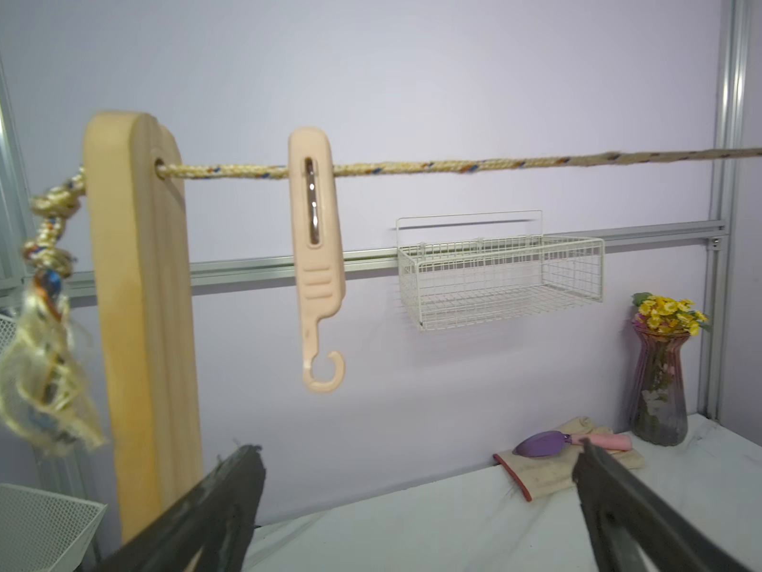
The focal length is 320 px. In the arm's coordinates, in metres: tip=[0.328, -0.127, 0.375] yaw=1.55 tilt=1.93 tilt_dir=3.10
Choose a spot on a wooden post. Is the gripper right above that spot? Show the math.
Wooden post: pixel (137, 219)
Going straight down, the gripper lands: below the picture
Offset right in the picture ≈ -0.080 m
Offset up in the picture ≈ 0.007 m
Picture right, in the arm's axes = (cos(yaw), sin(yaw)) = (cos(1.55), sin(1.55)) = (0.021, 1.000)
Picture up, in the arm's axes = (-sin(yaw), cos(yaw)) = (-1.000, 0.021)
Move = offset right · picture right + offset up · picture up = -0.080 · (0.021, 1.000) + 0.007 · (-1.000, 0.021) = (-0.009, -0.080) m
Target = tip + move = (0.328, -0.127) + (-0.009, -0.080) = (0.319, -0.207) m
Distance to move = √((-0.009)² + (-0.080)²) = 0.081 m
Lined up (within 0.02 m)? 0.081 ≥ 0.02, so no
